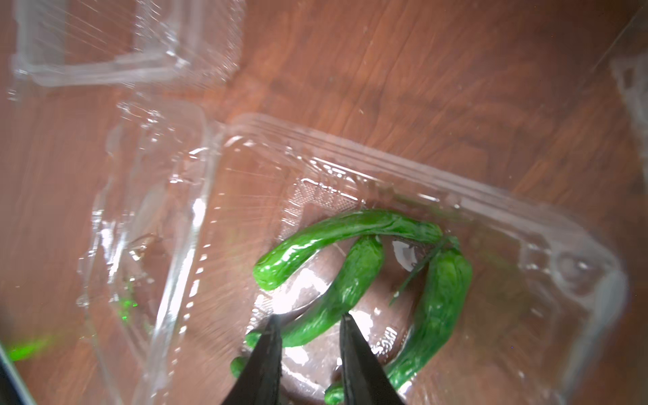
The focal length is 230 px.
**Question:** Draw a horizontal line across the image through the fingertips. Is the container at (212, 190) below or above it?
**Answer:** above

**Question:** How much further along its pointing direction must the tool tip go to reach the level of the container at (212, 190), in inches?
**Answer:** 3

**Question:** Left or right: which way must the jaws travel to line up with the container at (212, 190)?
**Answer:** left

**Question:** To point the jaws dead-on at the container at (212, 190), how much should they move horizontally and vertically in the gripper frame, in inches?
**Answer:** left by 3, up by 1

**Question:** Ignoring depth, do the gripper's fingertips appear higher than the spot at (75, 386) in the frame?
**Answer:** yes

